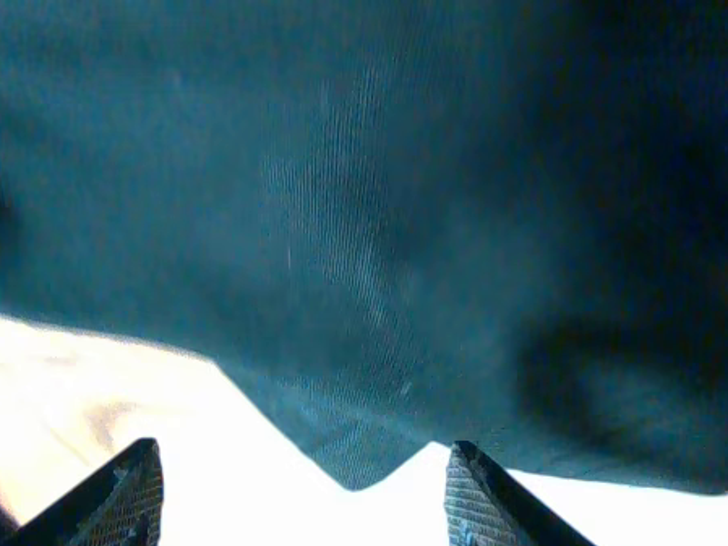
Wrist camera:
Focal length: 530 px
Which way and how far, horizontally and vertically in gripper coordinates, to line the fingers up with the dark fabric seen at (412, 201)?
2.5 cm to the right / 3.9 cm up

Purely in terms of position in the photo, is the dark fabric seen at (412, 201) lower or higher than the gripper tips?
higher

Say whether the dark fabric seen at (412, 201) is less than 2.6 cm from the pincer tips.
no

